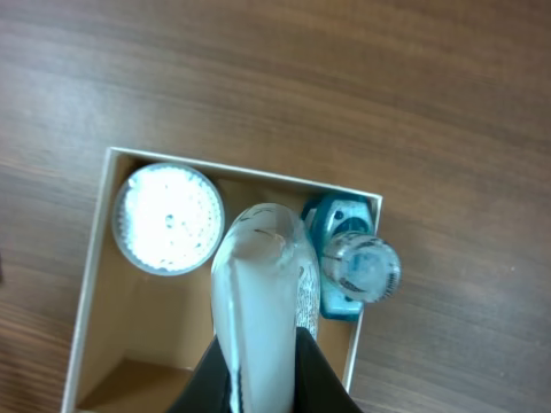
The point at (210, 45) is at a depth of thirty-five centimetres.
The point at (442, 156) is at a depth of thirty-five centimetres.
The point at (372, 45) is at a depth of thirty-five centimetres.
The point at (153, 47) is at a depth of thirty-five centimetres.
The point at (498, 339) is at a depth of thirty-five centimetres.
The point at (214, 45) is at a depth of thirty-five centimetres.
